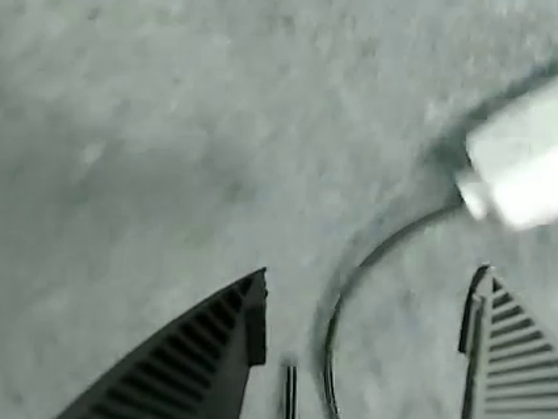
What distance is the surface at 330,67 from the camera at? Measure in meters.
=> 0.199 m.
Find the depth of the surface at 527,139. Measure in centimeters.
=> 18.3 cm.
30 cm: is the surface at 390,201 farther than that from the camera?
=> No.
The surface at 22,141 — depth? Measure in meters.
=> 0.235 m.
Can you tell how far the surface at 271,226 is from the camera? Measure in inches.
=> 8.4 in.
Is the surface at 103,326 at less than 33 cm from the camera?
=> Yes.
